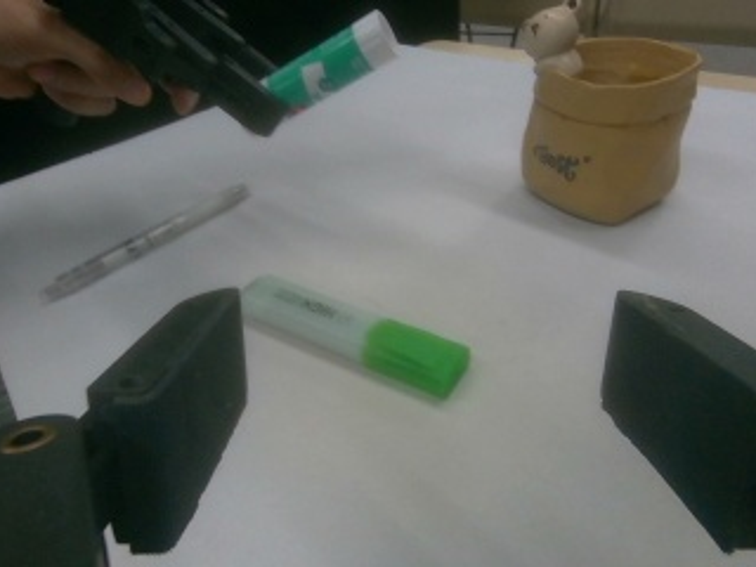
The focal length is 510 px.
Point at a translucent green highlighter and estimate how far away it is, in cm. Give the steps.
Pixel: (393, 348)
Edge pixels: (345, 354), (362, 310)
Size in the image = sqrt((362 - 345)^2 + (354 - 310)^2) = 47 px
Real size ≈ 2.1 cm
Distance from the camera = focal length * real size / size in the image = 510 * 2.1 / 47 = 22.8 cm
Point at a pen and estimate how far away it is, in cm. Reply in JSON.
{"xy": [140, 244], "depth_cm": 32.2}
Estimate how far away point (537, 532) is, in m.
0.164
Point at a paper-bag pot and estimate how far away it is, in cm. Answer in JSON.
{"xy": [608, 112], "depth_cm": 24.2}
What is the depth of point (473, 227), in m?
0.298
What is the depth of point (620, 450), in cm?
18.1
